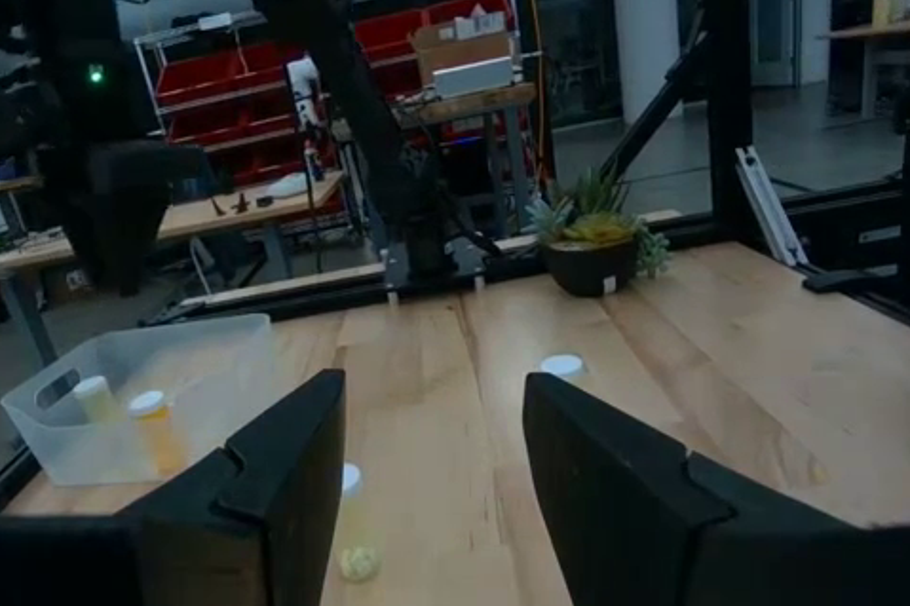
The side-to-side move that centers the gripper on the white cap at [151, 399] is one hundred ninety-four millimetres left.
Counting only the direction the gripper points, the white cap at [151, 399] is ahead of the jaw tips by three hundred eighteen millimetres.
